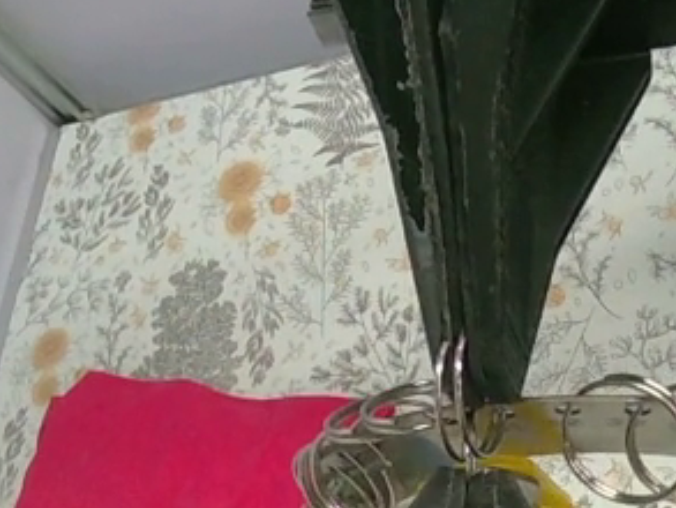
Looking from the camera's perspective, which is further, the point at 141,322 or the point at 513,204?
the point at 141,322

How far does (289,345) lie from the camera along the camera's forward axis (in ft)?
2.319

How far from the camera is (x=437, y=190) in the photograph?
0.431 ft

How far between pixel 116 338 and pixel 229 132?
21.4cm

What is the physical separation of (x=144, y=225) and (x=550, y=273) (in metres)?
0.735

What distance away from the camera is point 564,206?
0.154 m

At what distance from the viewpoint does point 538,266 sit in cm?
14.7

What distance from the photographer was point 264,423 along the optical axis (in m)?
0.661

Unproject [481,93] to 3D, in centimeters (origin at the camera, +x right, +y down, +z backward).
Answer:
(2.0, -2.2, -12.8)

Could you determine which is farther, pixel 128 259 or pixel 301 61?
pixel 301 61

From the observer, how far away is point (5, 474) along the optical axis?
77.3cm

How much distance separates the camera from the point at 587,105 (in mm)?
165

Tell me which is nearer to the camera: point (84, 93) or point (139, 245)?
point (139, 245)

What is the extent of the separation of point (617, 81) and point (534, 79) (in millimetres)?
31

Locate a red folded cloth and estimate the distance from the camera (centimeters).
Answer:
(164, 502), 66.1 centimeters

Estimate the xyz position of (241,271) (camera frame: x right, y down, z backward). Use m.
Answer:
(-0.078, 0.016, -0.771)

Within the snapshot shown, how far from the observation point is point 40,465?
73.6 cm

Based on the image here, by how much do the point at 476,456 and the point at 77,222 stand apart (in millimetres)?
805
